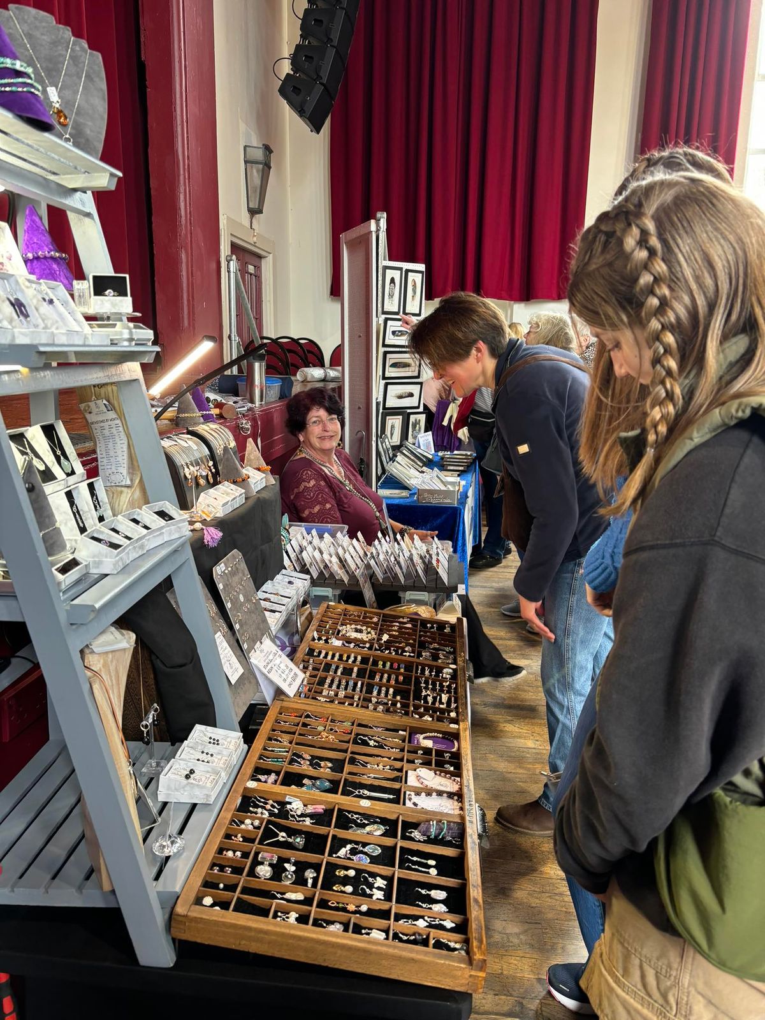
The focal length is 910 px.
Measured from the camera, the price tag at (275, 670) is 165.2 centimetres away.
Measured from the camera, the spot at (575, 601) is 195.3 centimetres away.
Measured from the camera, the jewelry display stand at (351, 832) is 131.2 centimetres away.
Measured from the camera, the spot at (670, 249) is 94.1 centimetres away.
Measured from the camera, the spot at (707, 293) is 93.3 centimetres away.
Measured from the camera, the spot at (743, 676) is 87.4 centimetres away.
